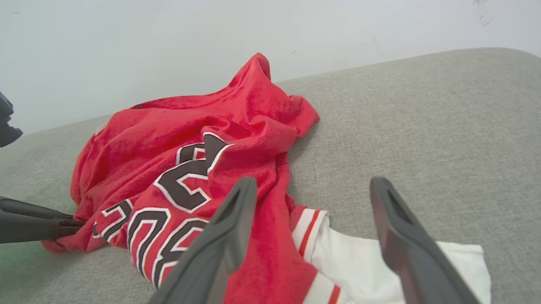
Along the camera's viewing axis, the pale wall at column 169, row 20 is 56.6 cm out.
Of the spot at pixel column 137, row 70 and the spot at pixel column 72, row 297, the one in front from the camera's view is the spot at pixel column 72, row 297.
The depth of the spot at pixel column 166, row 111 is 30.9 cm.
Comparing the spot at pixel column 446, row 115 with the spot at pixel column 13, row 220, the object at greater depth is the spot at pixel column 446, row 115.
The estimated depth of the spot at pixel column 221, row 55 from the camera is 59.8 cm.
